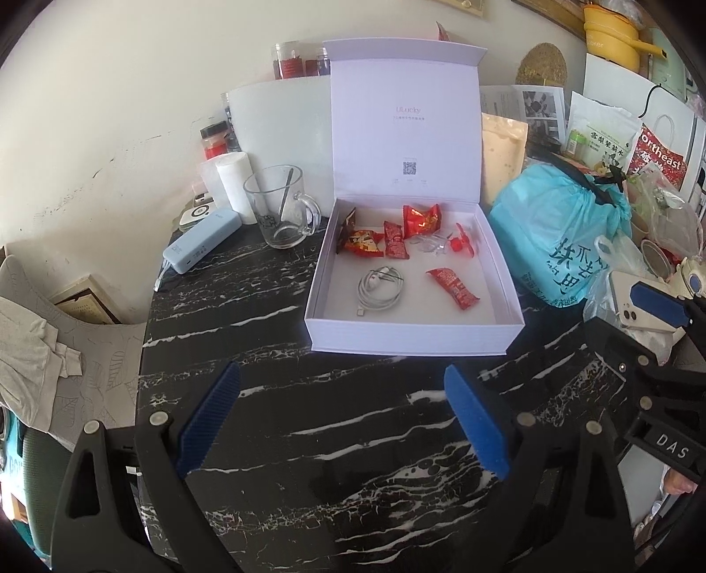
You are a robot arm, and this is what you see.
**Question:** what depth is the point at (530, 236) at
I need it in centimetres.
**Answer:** Measured from the camera, the point at (530, 236) is 26.6 centimetres away.

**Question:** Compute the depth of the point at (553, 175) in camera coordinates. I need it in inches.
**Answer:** Measured from the camera, the point at (553, 175) is 9.3 inches away.

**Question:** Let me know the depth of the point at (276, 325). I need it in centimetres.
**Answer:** The estimated depth of the point at (276, 325) from the camera is 32.5 centimetres.

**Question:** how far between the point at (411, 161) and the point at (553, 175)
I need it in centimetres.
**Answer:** Straight-line distance, the point at (411, 161) to the point at (553, 175): 20.3 centimetres.

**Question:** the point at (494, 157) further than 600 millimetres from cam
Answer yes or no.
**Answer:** No.

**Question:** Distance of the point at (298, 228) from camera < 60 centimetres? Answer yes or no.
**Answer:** Yes.

